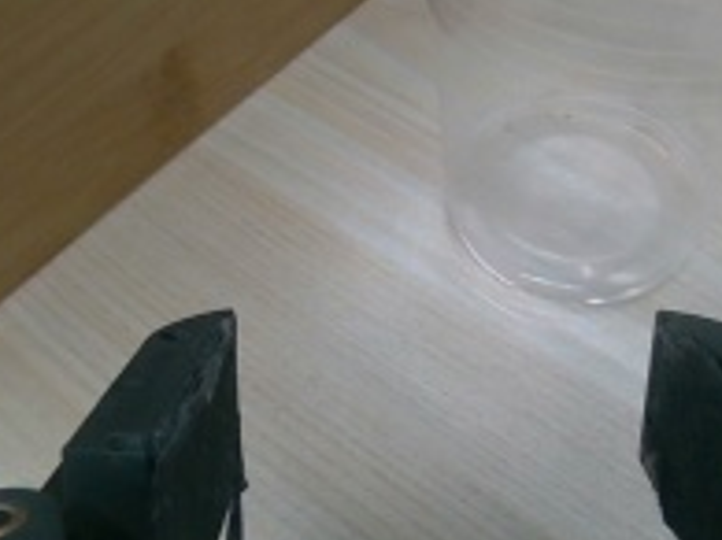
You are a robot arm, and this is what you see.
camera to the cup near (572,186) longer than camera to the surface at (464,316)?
no

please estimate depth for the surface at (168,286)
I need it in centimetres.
Somewhere near 15.4 centimetres.

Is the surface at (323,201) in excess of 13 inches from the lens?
no

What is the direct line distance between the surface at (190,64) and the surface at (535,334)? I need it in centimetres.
~8.6 centimetres

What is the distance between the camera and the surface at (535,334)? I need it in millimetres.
Its depth is about 143 millimetres.

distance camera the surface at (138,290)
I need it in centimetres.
The surface at (138,290) sits about 15.4 centimetres away.

